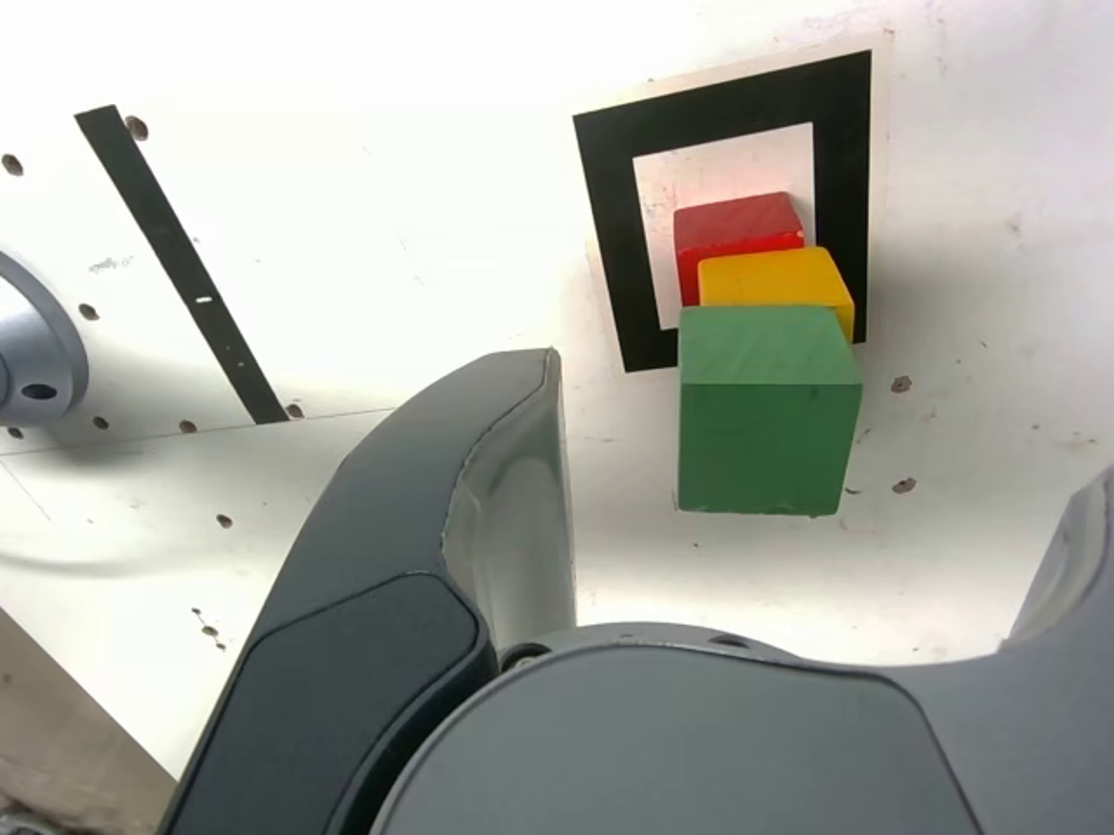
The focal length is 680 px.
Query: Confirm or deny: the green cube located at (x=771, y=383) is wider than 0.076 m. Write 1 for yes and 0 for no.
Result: 0
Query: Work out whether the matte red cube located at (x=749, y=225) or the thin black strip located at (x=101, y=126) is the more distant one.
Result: the thin black strip
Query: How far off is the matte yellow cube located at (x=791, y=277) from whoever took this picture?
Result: about 0.198 m
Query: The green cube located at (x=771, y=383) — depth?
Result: about 0.154 m
